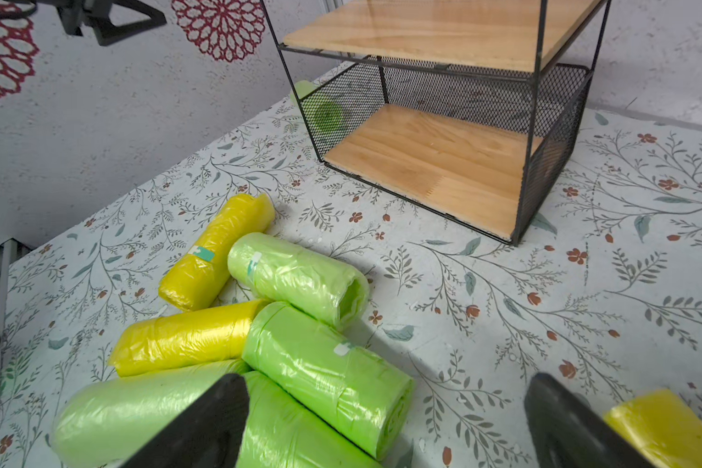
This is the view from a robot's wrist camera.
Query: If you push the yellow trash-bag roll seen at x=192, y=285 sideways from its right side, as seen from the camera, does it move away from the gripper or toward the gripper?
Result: away from the gripper
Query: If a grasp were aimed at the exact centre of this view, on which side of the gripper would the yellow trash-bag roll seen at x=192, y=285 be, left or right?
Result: left
